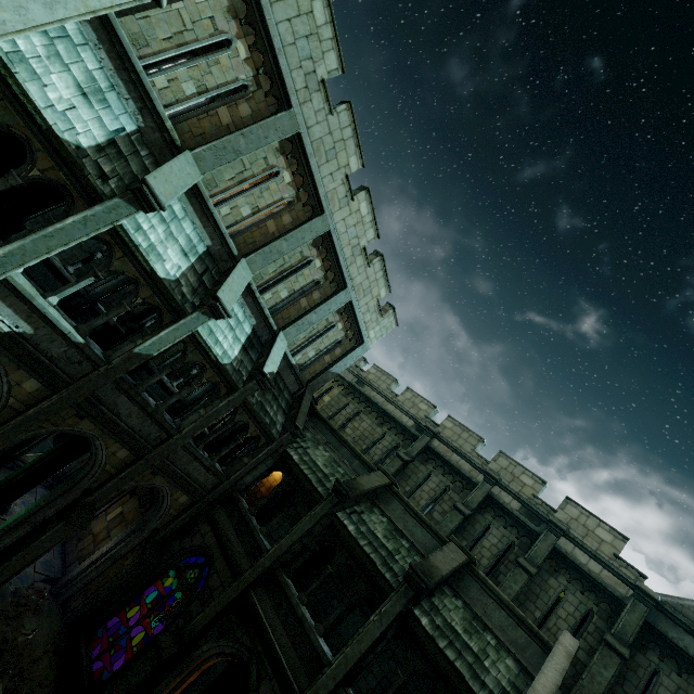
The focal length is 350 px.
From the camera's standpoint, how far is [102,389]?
9.23m

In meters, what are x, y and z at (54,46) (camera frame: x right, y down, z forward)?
(-5.61, -5.78, 6.66)

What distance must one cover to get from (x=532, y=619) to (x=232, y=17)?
66.3ft

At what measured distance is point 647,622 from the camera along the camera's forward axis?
11.1 meters

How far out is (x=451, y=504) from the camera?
50.2 feet

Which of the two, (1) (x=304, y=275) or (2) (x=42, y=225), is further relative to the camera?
(1) (x=304, y=275)

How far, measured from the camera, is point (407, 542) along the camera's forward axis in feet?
37.9

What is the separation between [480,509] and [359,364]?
1105 cm

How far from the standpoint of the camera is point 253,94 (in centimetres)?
966

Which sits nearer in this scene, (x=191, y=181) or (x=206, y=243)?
(x=191, y=181)

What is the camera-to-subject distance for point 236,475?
13.2 m

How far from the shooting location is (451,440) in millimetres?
17203

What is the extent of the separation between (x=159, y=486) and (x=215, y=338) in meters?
5.59

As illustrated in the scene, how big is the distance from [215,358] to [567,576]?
14.5 m

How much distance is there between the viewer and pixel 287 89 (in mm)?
9898

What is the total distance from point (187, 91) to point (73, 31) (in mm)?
2306

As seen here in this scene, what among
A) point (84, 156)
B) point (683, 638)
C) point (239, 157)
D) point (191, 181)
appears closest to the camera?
point (84, 156)

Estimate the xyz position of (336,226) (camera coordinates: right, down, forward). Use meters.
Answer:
(-0.38, -4.48, 12.86)

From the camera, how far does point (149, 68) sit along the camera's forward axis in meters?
10.5

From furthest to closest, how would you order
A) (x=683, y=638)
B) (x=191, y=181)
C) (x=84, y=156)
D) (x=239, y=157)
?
(x=683, y=638) → (x=239, y=157) → (x=191, y=181) → (x=84, y=156)

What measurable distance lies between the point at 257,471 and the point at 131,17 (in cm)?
1358

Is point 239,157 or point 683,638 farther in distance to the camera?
point 683,638

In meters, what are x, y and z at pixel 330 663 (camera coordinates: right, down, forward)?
(-0.42, 7.97, 8.75)
